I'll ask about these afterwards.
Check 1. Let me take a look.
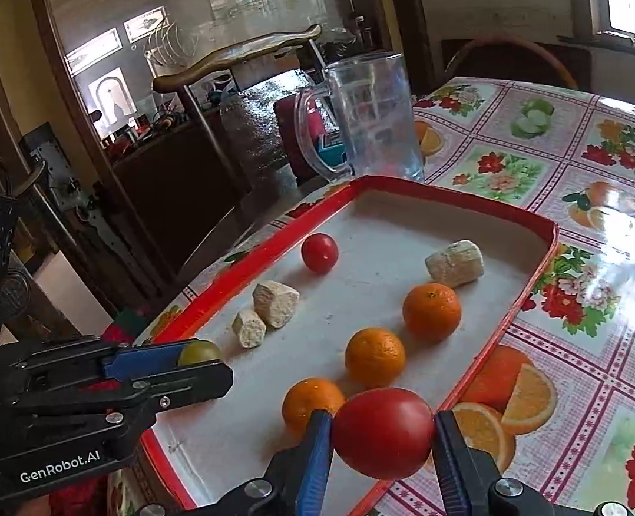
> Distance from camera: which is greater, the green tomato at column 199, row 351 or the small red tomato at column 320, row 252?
small red tomato
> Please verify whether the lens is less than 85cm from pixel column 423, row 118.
Yes
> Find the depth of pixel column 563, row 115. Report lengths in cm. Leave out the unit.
35.8
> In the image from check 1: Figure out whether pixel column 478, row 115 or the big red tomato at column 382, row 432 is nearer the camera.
big red tomato at column 382, row 432
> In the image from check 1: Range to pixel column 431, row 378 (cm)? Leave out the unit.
19.3
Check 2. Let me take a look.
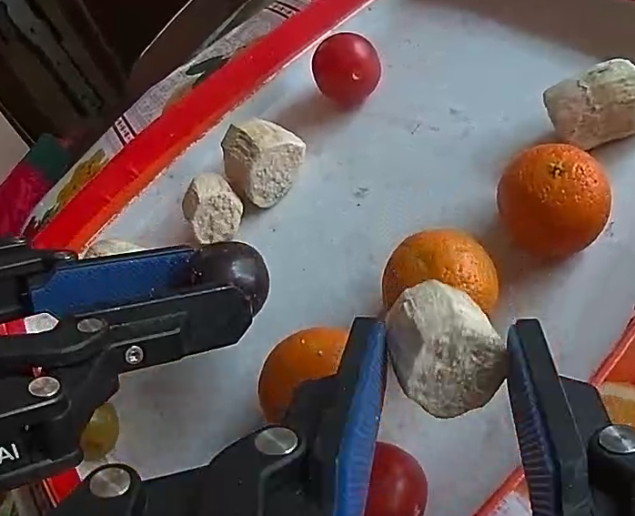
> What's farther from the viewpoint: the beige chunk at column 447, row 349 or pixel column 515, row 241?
pixel column 515, row 241
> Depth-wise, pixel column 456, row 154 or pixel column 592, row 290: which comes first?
pixel column 592, row 290
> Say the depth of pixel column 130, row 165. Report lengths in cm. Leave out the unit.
24.6
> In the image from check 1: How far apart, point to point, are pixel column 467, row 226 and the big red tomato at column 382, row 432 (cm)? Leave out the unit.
23.0
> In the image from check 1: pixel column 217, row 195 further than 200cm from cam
No
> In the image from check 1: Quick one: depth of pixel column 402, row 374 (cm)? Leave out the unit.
20.2
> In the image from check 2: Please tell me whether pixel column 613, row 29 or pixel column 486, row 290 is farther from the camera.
pixel column 613, row 29
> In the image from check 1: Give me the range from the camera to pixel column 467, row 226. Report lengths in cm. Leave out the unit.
28.4
